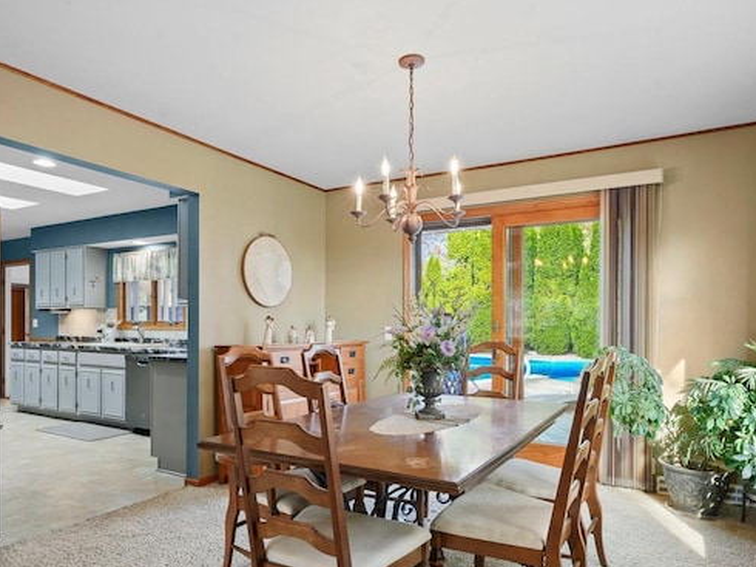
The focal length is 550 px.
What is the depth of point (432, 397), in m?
2.578
